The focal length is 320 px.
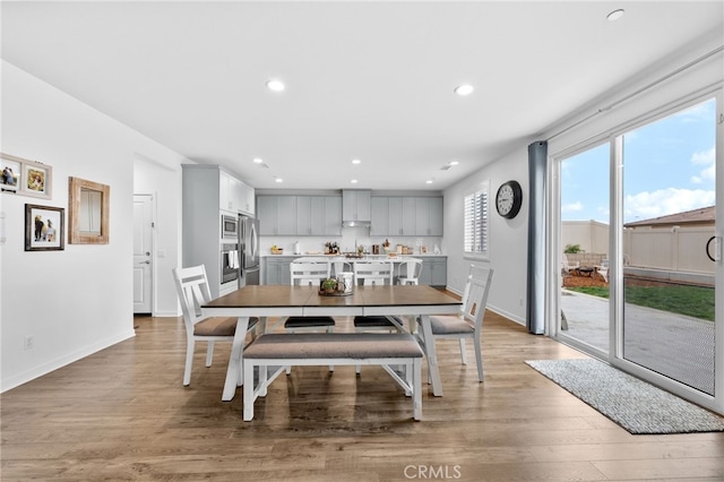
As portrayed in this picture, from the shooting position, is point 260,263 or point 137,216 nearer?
point 137,216

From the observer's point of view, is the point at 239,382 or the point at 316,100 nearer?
the point at 239,382

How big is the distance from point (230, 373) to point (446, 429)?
152 centimetres

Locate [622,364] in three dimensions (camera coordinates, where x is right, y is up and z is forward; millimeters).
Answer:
(2300, -1093, 2855)

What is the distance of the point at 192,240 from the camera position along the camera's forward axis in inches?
202

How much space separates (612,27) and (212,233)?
5186 millimetres

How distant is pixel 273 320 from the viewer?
4734 millimetres

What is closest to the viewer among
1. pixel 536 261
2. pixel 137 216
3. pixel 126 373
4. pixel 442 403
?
pixel 442 403

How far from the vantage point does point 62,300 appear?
2.95m

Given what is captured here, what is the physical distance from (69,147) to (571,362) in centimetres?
514

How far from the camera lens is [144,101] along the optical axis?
121 inches

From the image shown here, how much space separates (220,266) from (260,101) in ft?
10.1

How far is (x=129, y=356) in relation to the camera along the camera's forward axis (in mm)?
3213

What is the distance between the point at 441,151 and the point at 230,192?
3.66 metres

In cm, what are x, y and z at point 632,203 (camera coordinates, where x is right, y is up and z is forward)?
(237, 33, 283)

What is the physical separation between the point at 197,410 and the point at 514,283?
13.6 feet

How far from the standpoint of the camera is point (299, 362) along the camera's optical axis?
2.01m

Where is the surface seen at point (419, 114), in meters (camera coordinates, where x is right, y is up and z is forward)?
(0.59, 1.31, 3.37)

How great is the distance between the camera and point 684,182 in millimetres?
2449

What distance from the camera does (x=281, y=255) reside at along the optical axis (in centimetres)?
762

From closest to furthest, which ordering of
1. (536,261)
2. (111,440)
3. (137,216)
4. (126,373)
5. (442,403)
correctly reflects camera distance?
(111,440) < (442,403) < (126,373) < (536,261) < (137,216)

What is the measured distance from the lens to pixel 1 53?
2348 mm

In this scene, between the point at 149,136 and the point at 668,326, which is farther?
the point at 149,136
